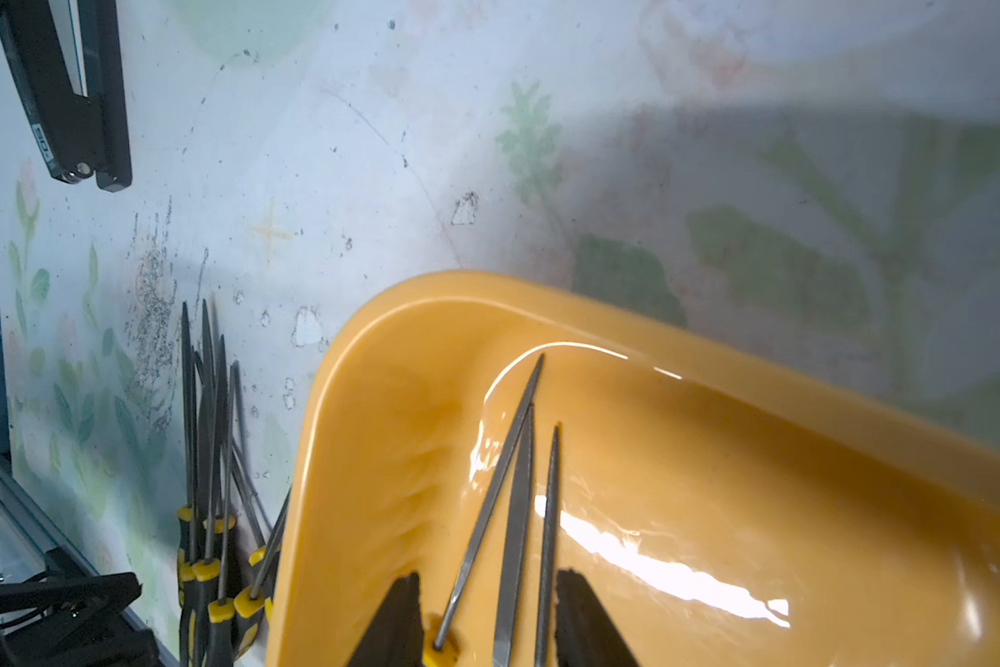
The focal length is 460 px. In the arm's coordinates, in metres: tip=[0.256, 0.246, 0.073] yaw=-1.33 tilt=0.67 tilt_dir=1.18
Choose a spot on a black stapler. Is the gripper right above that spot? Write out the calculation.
Black stapler: pixel (80, 123)
Going straight down, the gripper lands at: (577, 489)
Gap right in the image ≈ -0.302 m
Gap up in the image ≈ 0.149 m
Image right, in the arm's axes = (cos(yaw), sin(yaw)) = (cos(-1.33), sin(-1.33)) = (0.238, -0.971)
Image up, in the arm's axes = (-sin(yaw), cos(yaw)) = (0.971, 0.238)
Move = gap right × image right + gap up × image up = -0.302 × (0.238, -0.971) + 0.149 × (0.971, 0.238) = (0.073, 0.329) m
New position = tip + move = (0.256, 0.246) + (0.073, 0.329) = (0.329, 0.575) m
Distance to move = √(0.073² + 0.329²) = 0.337 m
Lined up (within 0.02 m)? 0.337 ≥ 0.02, so no
